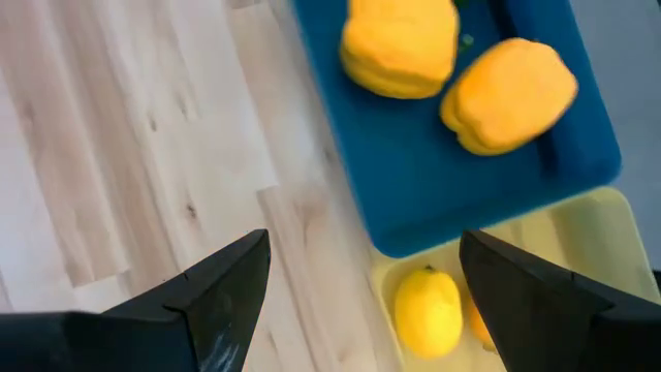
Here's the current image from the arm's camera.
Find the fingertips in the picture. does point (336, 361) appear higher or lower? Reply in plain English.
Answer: In the picture, point (336, 361) appears lower than the fingertips.
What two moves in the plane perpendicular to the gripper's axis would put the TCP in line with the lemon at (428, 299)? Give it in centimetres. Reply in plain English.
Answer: The sideways and vertical offset from the gripper's axis to the lemon at (428, 299) is 5.5 cm right and 10.1 cm down.
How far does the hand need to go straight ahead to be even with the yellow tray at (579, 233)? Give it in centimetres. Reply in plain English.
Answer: Only counting the approach direction, the yellow tray at (579, 233) is forward of the fingertip plane by 15.1 cm.
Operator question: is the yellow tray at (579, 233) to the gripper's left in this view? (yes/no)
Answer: no
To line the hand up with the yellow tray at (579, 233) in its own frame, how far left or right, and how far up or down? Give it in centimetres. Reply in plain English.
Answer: In the tool frame, pointing the fingers straight at the yellow tray at (579, 233) calls for a shift of 19.3 cm right and 7.5 cm down.
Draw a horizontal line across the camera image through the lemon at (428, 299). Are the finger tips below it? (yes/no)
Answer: No.
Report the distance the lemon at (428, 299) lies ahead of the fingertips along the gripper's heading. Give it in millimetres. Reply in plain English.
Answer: Depth-wise, along the approach, the lemon at (428, 299) lies in front of the fingers by 100 mm.
